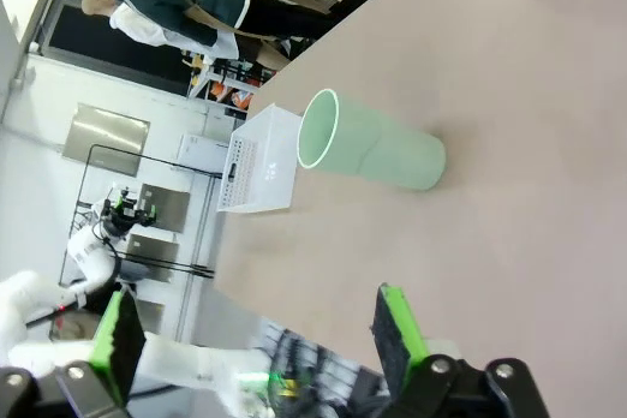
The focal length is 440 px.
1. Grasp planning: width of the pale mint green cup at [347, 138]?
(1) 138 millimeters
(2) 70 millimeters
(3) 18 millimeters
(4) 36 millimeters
2
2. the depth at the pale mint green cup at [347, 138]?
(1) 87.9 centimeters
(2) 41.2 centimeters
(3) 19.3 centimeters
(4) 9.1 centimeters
2
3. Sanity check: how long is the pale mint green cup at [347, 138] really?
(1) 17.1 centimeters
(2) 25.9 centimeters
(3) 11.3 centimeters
1
